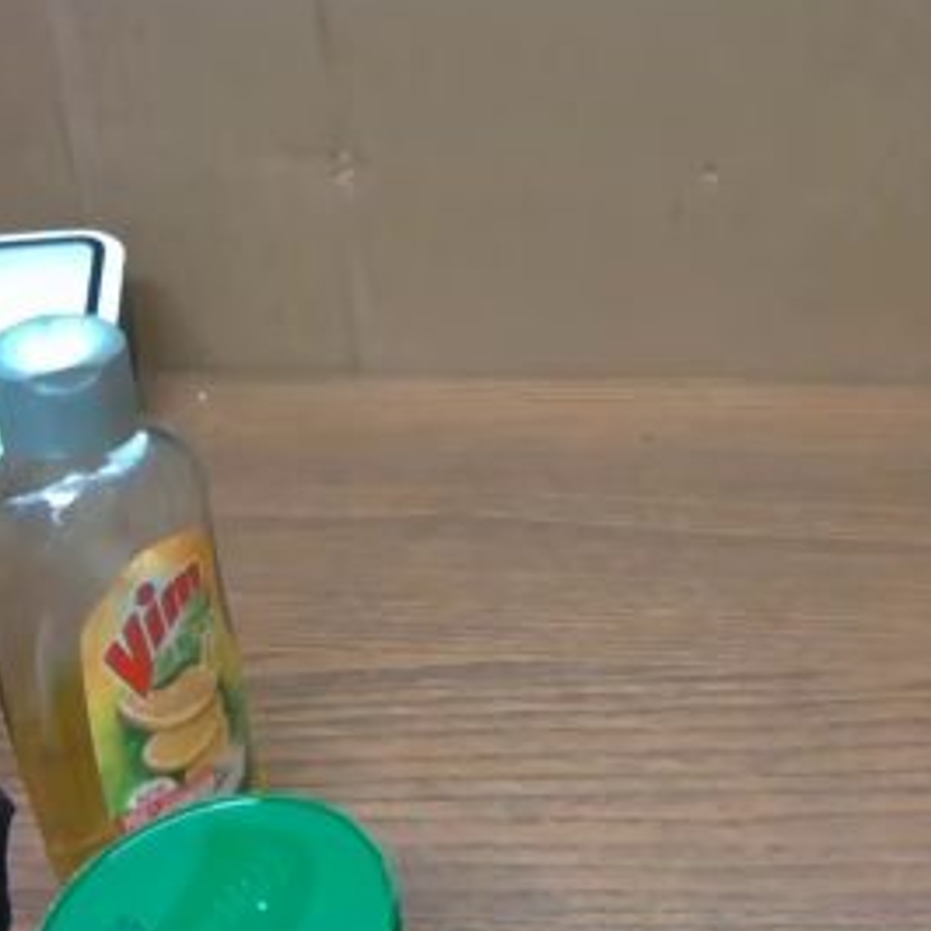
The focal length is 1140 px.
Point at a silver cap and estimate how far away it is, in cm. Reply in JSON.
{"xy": [57, 358], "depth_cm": 25.2}
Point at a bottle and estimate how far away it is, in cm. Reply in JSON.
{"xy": [96, 544], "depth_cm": 26.2}
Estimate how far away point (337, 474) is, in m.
0.539
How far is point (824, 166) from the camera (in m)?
0.577
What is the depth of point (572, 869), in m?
0.324
